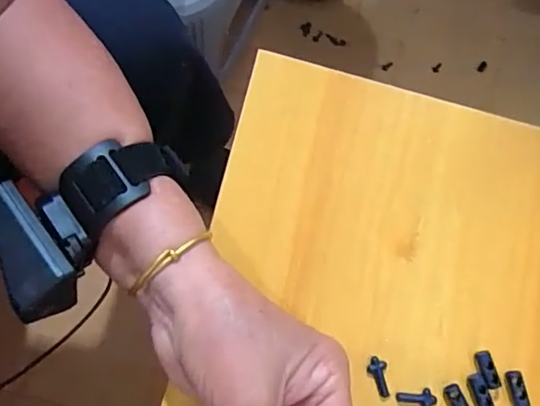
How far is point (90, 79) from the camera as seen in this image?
0.847 ft

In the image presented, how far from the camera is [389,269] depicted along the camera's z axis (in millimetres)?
302

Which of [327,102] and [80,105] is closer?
[80,105]

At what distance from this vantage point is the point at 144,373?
725mm

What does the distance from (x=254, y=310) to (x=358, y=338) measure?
81 millimetres

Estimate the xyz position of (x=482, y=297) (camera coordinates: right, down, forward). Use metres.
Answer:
(0.114, 0.050, 0.305)

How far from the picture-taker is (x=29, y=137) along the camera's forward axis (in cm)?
25.6

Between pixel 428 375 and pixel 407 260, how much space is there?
2.33 inches

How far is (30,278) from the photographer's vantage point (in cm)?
24.2

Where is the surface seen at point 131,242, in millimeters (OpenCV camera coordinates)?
(-65, 18, 247)

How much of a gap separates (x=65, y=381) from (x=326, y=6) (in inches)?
26.61

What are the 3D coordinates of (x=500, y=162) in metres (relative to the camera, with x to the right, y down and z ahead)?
(0.130, -0.024, 0.315)

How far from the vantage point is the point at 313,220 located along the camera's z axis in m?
0.300

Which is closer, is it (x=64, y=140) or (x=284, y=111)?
(x=64, y=140)

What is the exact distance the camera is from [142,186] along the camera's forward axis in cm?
25.3

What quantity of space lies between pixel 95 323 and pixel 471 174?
22.05 inches

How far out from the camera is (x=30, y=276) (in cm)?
24.2

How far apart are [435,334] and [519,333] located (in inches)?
1.79

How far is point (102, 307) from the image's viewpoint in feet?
2.342

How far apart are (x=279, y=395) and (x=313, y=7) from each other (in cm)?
74.2

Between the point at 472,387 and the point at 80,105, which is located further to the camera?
the point at 472,387
